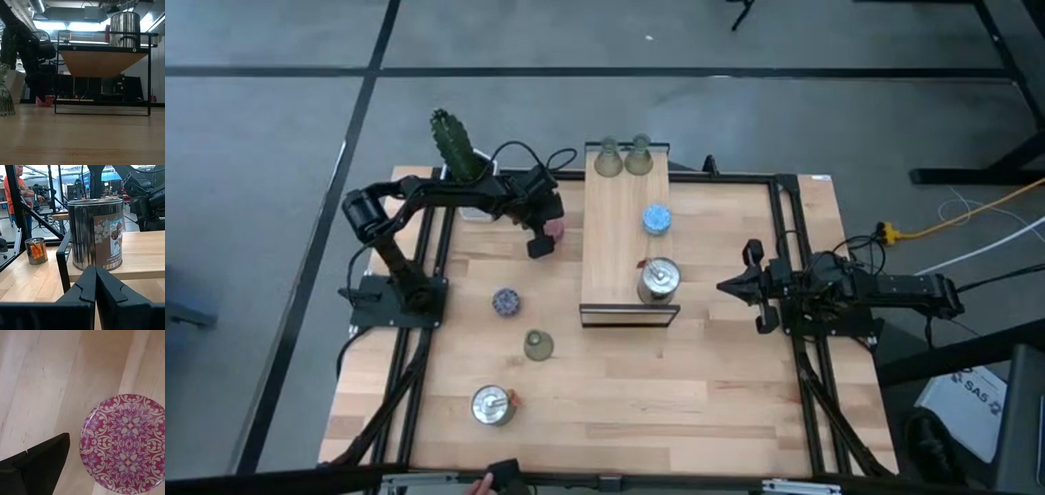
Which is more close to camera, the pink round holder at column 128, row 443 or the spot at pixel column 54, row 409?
The pink round holder at column 128, row 443 is the nearer one.
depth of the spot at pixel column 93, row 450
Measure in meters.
Estimated at 0.090 m.
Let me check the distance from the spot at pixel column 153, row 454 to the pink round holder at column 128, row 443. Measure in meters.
I get 0.016 m.
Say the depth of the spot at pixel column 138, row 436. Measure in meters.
Maybe 0.085 m.
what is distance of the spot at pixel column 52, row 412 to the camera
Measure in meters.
I'd estimate 0.140 m.
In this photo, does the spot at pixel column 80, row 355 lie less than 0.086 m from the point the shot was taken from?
Nope
